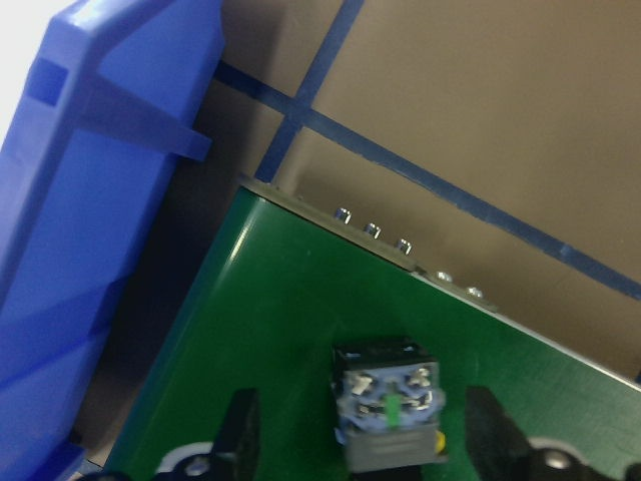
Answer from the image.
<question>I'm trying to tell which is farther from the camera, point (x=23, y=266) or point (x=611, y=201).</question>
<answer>point (x=611, y=201)</answer>
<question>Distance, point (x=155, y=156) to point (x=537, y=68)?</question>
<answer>0.203 m</answer>
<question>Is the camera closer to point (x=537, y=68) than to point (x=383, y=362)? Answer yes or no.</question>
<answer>no</answer>
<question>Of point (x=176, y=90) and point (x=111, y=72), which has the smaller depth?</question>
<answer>point (x=111, y=72)</answer>
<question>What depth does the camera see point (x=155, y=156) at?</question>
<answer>0.210 m</answer>
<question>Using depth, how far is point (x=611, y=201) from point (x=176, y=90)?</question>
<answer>0.233 m</answer>
